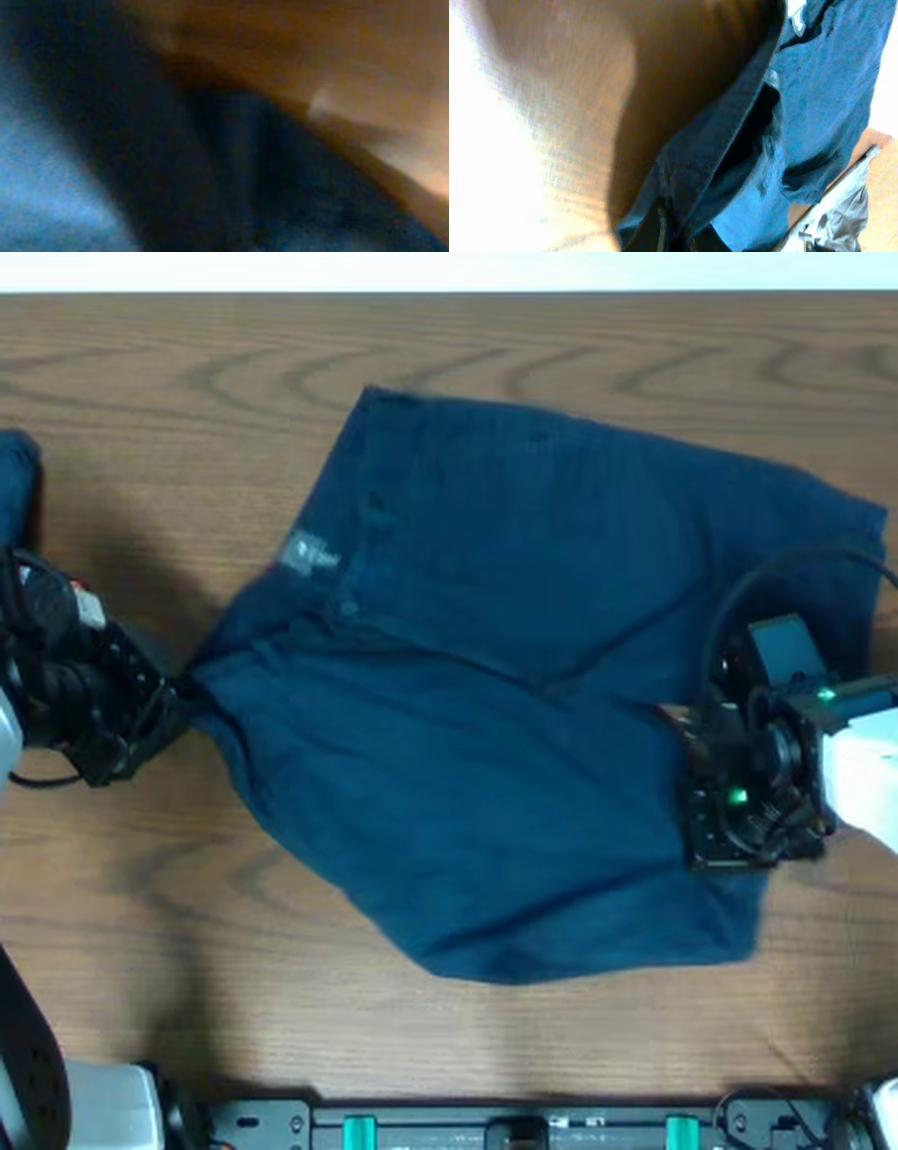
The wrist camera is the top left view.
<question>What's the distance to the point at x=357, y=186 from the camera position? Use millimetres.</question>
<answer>roughly 94 millimeters</answer>
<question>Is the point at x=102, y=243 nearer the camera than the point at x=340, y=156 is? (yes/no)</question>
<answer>no</answer>
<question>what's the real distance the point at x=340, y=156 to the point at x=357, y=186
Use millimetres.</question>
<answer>roughly 9 millimeters</answer>
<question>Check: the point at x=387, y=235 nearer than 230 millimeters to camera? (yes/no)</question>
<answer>yes</answer>
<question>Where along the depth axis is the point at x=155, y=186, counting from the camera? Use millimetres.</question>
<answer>roughly 100 millimeters</answer>
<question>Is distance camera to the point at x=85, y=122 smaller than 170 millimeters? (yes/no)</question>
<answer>yes</answer>
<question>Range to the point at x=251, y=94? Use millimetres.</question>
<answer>roughly 84 millimeters</answer>
